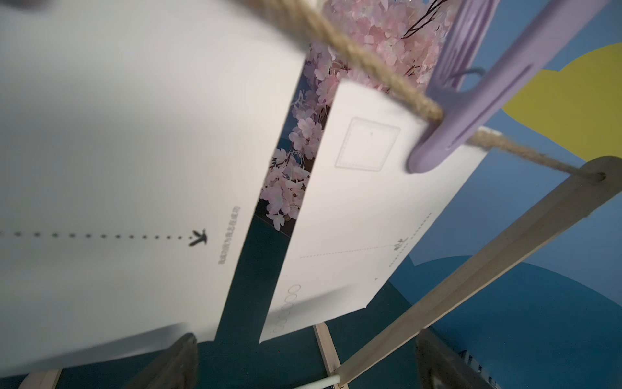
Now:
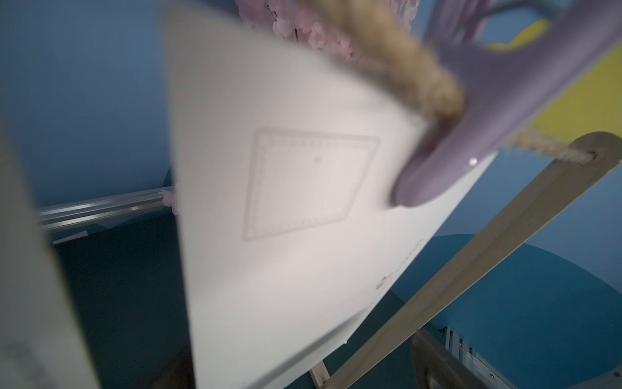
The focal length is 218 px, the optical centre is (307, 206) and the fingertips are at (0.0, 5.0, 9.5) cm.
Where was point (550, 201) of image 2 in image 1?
[561, 214]
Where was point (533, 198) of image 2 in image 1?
[546, 210]
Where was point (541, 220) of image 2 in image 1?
[552, 230]
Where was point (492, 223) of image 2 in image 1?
[507, 230]
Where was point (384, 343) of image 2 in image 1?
[395, 335]
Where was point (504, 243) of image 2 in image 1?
[516, 249]
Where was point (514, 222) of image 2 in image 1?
[527, 230]
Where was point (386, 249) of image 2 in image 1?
[402, 213]
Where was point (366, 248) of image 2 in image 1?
[388, 205]
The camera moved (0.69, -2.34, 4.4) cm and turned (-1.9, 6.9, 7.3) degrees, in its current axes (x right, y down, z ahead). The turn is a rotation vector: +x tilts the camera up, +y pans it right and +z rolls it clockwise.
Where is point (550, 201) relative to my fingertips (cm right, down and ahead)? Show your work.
In image 1: (561, 214)
Lens distortion: small
With the camera's turn undone = (561, 214) rotated by (1.9, -6.9, -7.3) degrees = (506, 179)
Disparity in x = 506 - 550 = -44 px
Pixels from centre = 506 - 307 = 199 px
Depth = (focal length * move right - pixels from centre * move ahead) / disparity = (218 * 0.69 - 199 * 4.4) / (-44) = (150.42 - 875.6) / (-44) = -725.18 / (-44) = 16.5 cm
Right of the camera = (x - centre x) * depth / focal length = (550 - 307) * 16.5 / 218 = 18.4 cm
Down from the camera = (y - centre y) * depth / focal length = (201 - 206) * 16.5 / 218 = -0.4 cm
Offset = (right, down, depth) - fingertips = (18.4, -0.4, 16.5) - (0.0, 5.0, 9.5) = (18.4, -5.4, 7.0) cm
Would closing now pinch that exact spot? no
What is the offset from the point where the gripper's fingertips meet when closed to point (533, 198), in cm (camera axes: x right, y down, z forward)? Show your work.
In image 1: (546, 210)
Lens distortion: small
With the camera's turn undone = (546, 210) rotated by (1.9, -6.9, -7.3) degrees = (494, 177)
Disparity in x = 494 - 533 = -39 px
Pixels from centre = 494 - 307 = 187 px
Depth = (focal length * move right - pixels from centre * move ahead) / disparity = (218 * 0.69 - 187 * 4.4) / (-39) = (150.42 - 822.8) / (-39) = -672.38 / (-39) = 17.2 cm
Right of the camera = (x - centre x) * depth / focal length = (533 - 307) * 17.2 / 218 = 17.8 cm
Down from the camera = (y - centre y) * depth / focal length = (198 - 206) * 17.2 / 218 = -0.6 cm
Offset = (right, down, depth) - fingertips = (17.8, -0.6, 17.2) - (0.0, 5.0, 9.5) = (17.8, -5.6, 7.7) cm
Would closing now pinch that exact spot? no
